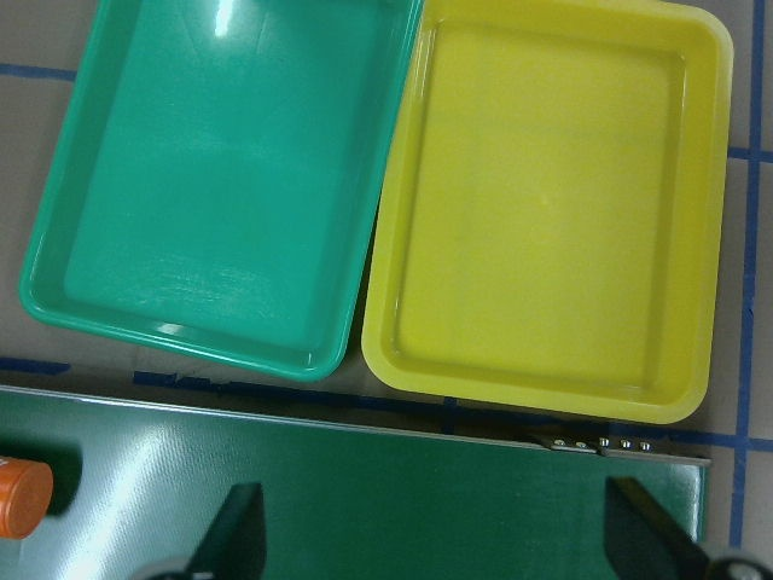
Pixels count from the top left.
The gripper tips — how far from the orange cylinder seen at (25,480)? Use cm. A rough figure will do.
About 30cm
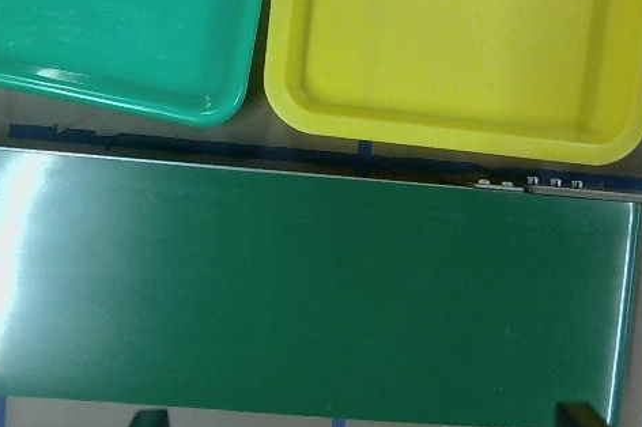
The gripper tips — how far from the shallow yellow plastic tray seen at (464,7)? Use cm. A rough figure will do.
About 35cm
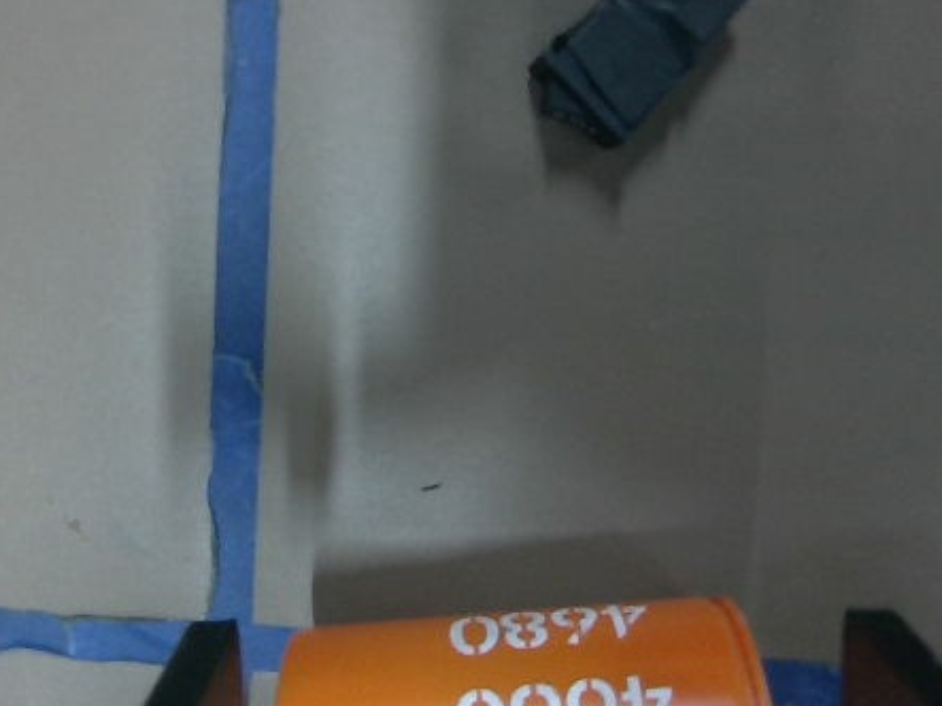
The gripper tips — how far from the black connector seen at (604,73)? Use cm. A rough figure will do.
About 9cm
